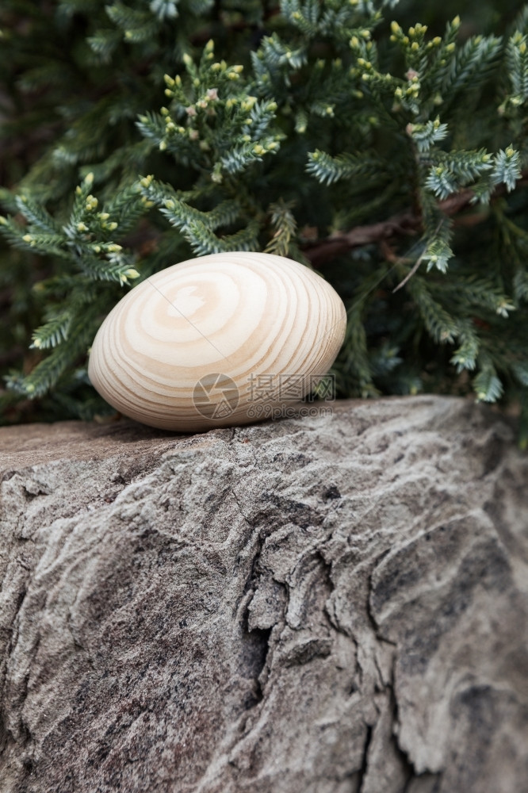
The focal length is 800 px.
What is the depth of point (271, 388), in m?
0.20
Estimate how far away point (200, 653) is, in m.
0.19
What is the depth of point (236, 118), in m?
0.21
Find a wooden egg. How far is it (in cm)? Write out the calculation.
Position in the image: (216, 342)
Edges: (90, 373), (342, 309)
Apparent span = √((342 - 90)² + (373 - 309)²) = 260 px
Physical span ≈ 6.4 cm
Depth = focal length × physical span / apparent span = 800 × 6.4 / 260 = 19.7 cm
